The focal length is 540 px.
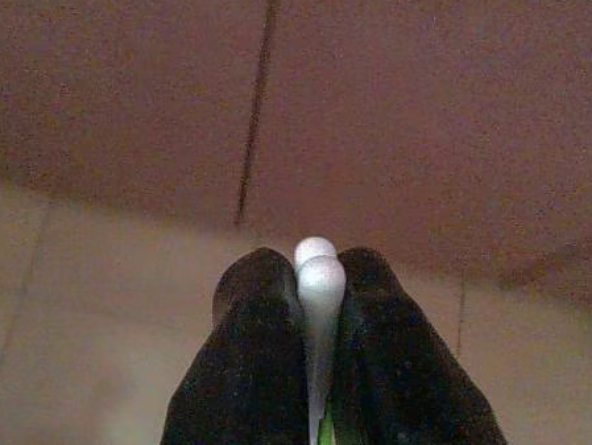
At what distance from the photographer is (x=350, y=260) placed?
3.73 inches

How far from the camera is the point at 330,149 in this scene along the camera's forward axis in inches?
17.78

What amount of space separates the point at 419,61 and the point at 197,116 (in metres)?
0.183

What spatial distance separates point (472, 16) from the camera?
0.292 metres

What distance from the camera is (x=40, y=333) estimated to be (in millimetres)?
653

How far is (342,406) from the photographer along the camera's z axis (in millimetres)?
79

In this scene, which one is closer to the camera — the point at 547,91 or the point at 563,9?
the point at 563,9

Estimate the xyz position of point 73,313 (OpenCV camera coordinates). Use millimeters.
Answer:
(-289, 117, 665)

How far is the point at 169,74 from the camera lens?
377 mm

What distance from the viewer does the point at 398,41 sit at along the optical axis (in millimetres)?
316

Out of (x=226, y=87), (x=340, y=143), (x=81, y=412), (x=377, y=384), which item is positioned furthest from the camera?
(x=81, y=412)

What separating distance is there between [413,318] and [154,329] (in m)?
0.643

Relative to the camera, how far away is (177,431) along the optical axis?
0.060 m

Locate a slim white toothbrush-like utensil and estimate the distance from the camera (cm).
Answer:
[319, 291], 8.5 cm

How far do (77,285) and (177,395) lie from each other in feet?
2.204

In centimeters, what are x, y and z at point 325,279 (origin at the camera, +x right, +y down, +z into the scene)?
(0.5, 0.9, 8.5)

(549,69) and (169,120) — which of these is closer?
(549,69)

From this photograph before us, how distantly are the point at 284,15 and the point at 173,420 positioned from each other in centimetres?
28.3
